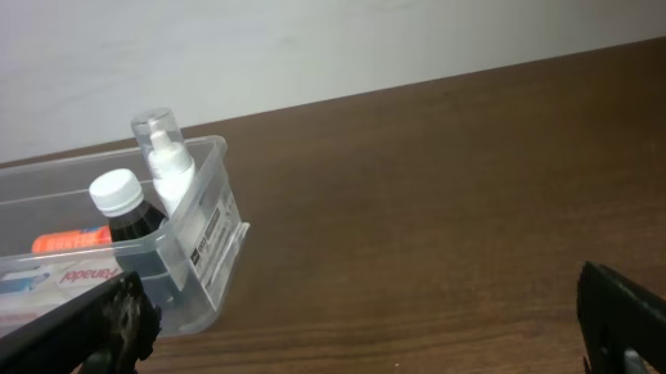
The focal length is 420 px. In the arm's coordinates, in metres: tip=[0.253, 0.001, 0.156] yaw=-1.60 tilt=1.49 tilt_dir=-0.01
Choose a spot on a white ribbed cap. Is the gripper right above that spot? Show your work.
White ribbed cap: pixel (115, 189)
Going straight down, the gripper lands: below the image
Error right in the image ≈ -0.176 m
Error up in the image ≈ 0.169 m
Image right, in the arm's axes = (cos(yaw), sin(yaw)) = (cos(-1.60), sin(-1.60)) = (-0.029, -1.000)
Image up, in the arm's axes = (-sin(yaw), cos(yaw)) = (1.000, -0.029)
Move = error right × image right + error up × image up = -0.176 × (-0.029, -1.000) + 0.169 × (1.000, -0.029) = (0.174, 0.171) m
Target = tip + move = (0.253, 0.001) + (0.174, 0.171) = (0.427, 0.172) m
Distance to move = √(0.174² + 0.171²) = 0.244 m
Lined up (within 0.02 m)? 0.244 ≥ 0.02, so no
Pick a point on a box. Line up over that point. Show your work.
Box: pixel (4, 206)
Going straight down, the gripper lands: below the image
Error right in the image ≈ -0.331 m
Error up in the image ≈ 0.226 m
Image right, in the arm's axes = (cos(yaw), sin(yaw)) = (cos(-1.60), sin(-1.60)) = (-0.029, -1.000)
Image up, in the arm's axes = (-sin(yaw), cos(yaw)) = (1.000, -0.029)
Move = error right × image right + error up × image up = -0.331 × (-0.029, -1.000) + 0.226 × (1.000, -0.029) = (0.236, 0.324) m
Target = tip + move = (0.253, 0.001) + (0.236, 0.324) = (0.489, 0.325) m
Distance to move = √(0.236² + 0.324²) = 0.401 m
Lined up before moving (within 0.02 m)? 0.401 ≥ 0.02, so no
